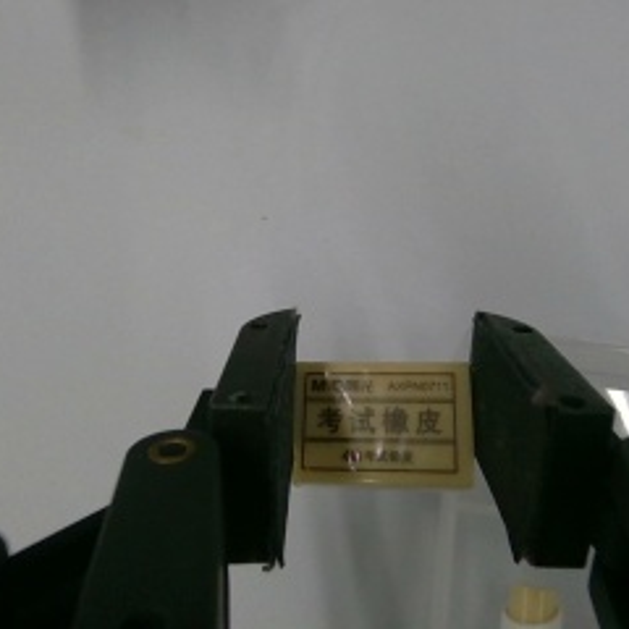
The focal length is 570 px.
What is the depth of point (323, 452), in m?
0.084
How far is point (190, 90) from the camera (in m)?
0.192
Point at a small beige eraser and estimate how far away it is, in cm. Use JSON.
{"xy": [383, 412], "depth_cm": 8.5}
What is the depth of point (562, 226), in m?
0.169
